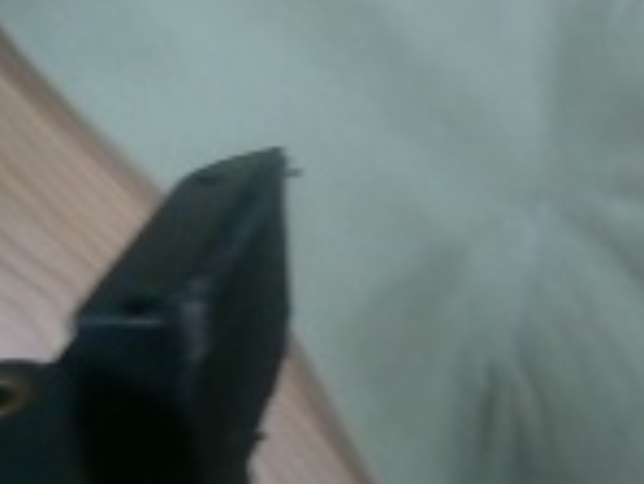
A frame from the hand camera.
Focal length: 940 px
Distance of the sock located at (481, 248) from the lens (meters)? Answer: About 0.147 meters.
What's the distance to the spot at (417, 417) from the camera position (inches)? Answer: About 5.6 inches.
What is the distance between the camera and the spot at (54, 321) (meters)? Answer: About 0.165 meters.
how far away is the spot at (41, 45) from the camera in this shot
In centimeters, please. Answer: About 18.2 centimeters.
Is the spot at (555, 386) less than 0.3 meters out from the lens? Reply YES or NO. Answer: YES.
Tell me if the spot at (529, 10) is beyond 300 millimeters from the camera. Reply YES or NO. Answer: NO.
